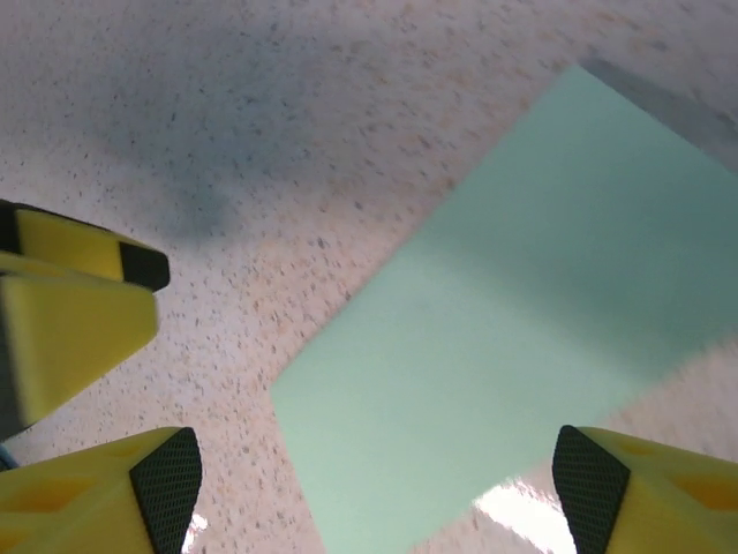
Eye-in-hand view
| claw tip to the green paper at <572, 271> distance (metres) | 0.108 |
